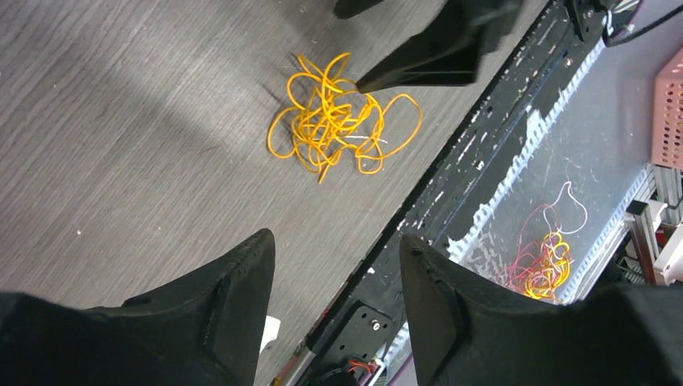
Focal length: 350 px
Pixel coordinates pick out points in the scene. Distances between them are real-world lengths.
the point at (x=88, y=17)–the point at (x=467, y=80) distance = 227mm
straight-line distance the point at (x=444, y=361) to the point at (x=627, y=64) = 637mm
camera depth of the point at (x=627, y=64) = 515mm
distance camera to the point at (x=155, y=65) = 212mm
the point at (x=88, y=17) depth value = 189mm
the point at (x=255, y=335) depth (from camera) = 115mm
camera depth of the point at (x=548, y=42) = 404mm
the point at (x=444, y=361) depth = 83mm
